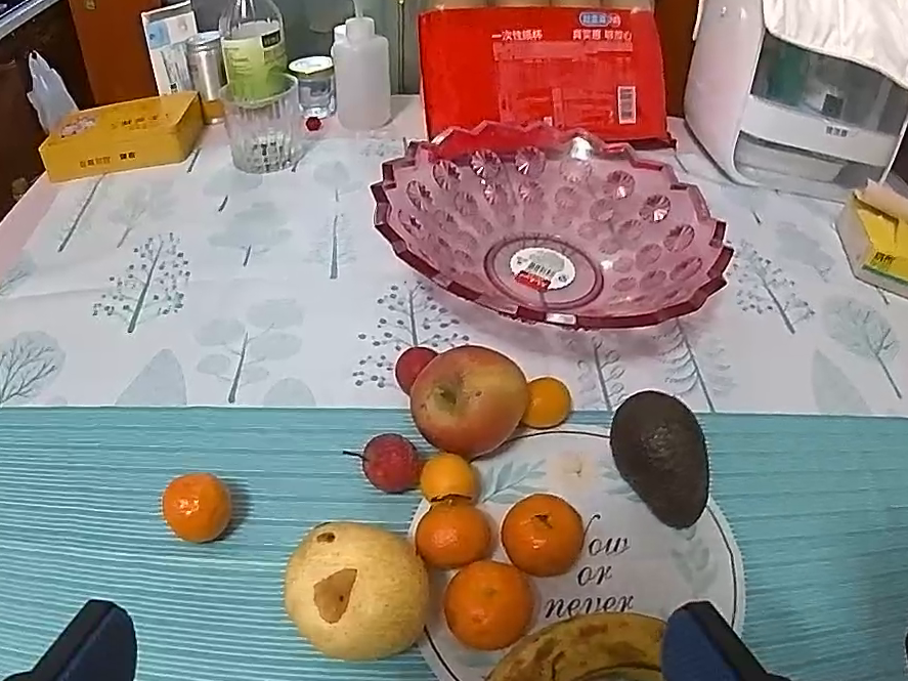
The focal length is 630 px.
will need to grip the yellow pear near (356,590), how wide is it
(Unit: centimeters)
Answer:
About 7.0 centimeters.
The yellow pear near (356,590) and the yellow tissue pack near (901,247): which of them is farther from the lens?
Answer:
The yellow tissue pack.
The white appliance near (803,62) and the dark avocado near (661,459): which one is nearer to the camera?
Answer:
The dark avocado.
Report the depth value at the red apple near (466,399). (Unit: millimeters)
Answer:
About 344 millimeters.
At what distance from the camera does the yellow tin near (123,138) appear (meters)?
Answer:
About 0.603 meters.
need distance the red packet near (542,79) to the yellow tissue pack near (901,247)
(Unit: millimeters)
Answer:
About 410 millimeters.
